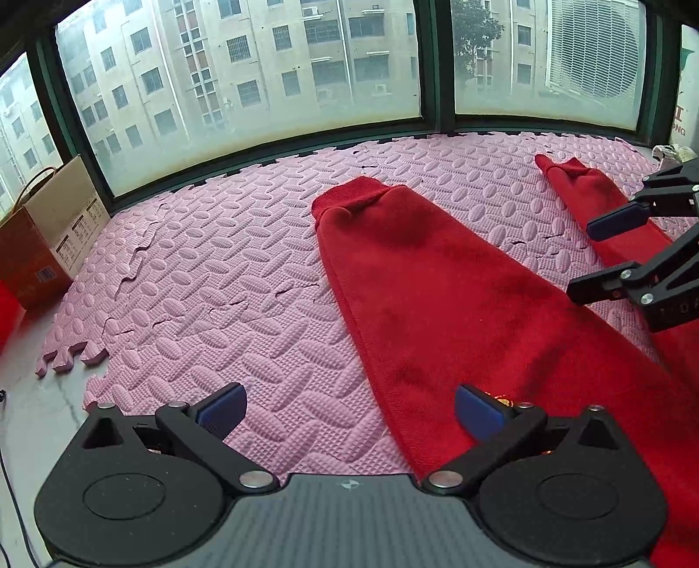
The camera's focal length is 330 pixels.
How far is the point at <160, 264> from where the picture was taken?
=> I'd say 29.8 cm.
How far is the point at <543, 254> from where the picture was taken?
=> I'd say 24.0 cm.
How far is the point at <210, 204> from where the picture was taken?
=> I'd say 36.6 cm.
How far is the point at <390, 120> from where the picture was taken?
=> I'd say 47.2 cm.
